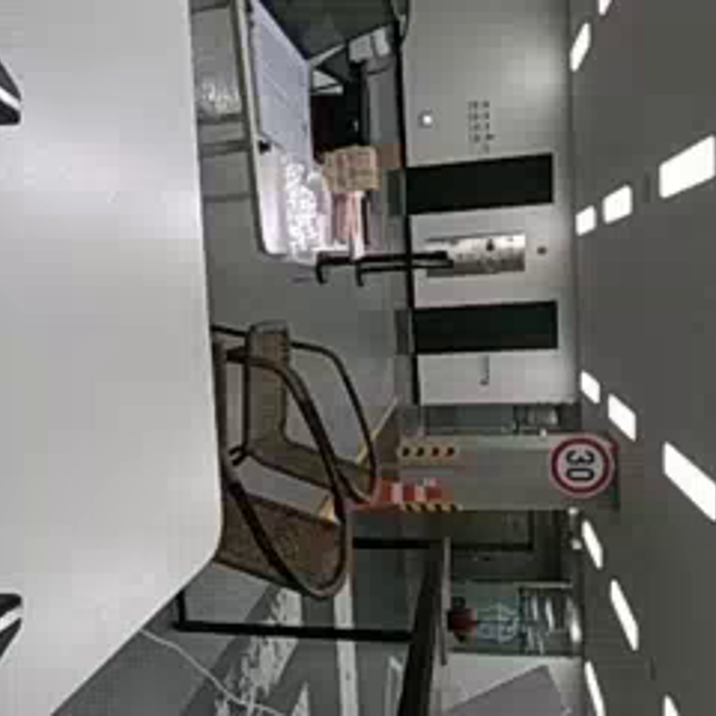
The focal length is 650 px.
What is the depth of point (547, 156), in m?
8.682
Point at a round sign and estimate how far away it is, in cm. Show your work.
Location: (583, 466)
Endpoints: (553, 466), (613, 466)
Size in pixels = 613 - 553 = 60 px
True size ~ 41.6 cm
Distance from the camera = focal length * true size / size in pixels = 650 * 41.6 / 60 = 450.7 cm
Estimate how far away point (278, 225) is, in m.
1.230
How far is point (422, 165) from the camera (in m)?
8.973
